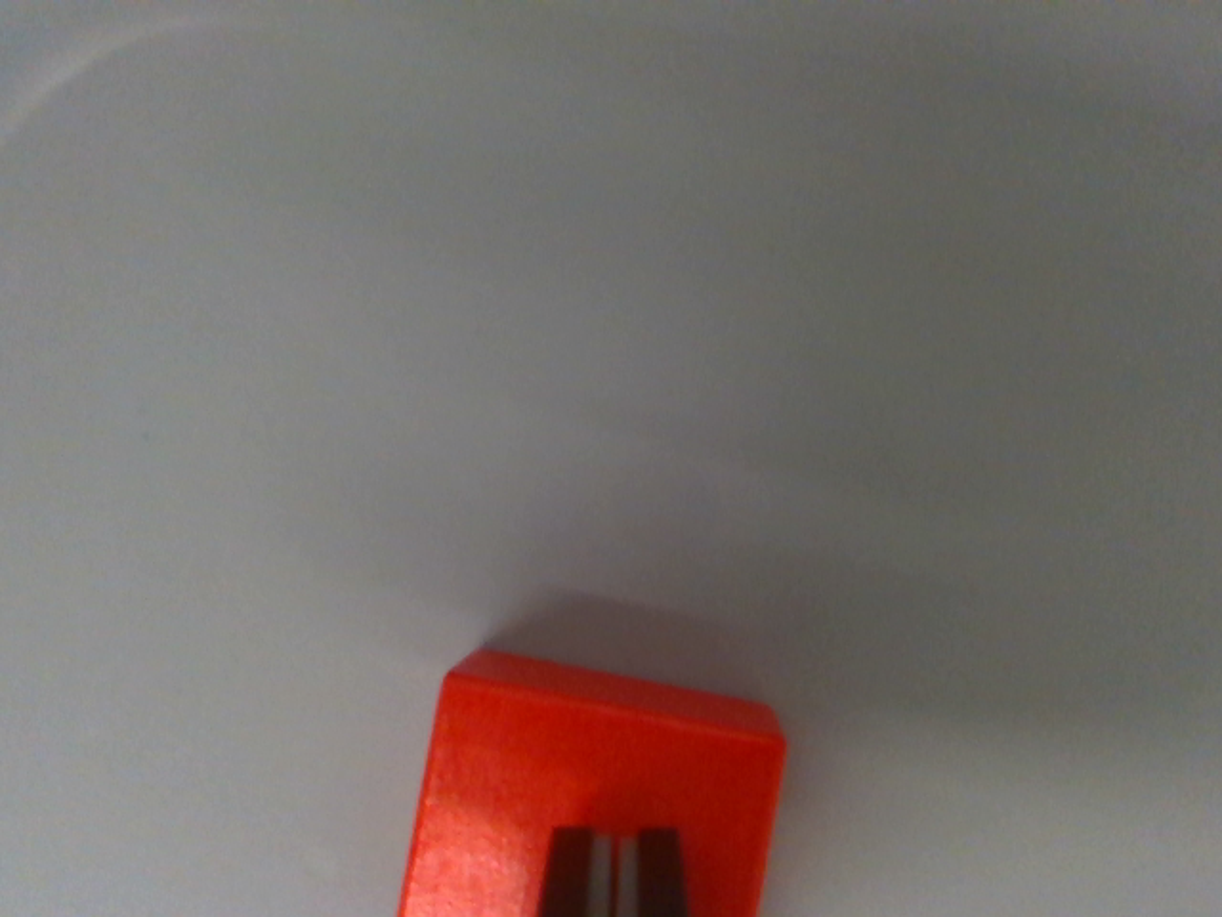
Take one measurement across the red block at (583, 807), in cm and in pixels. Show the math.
Physical span ≈ 4.3 cm
Opposite edges: (425, 779), (769, 841)
Span in the image = √((769 - 425)² + (841 - 779)²) = 350 px
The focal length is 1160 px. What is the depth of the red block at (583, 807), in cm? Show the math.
Distance = focal length × physical span / span in the image = 1160 × 4.3 / 350 = 14.3 cm
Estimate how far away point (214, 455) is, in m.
0.17
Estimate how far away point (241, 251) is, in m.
0.17
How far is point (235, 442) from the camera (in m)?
0.17
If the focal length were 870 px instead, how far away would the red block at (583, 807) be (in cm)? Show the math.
Distance = focal length × physical span / span in the image = 870 × 4.3 / 350 = 10.7 cm
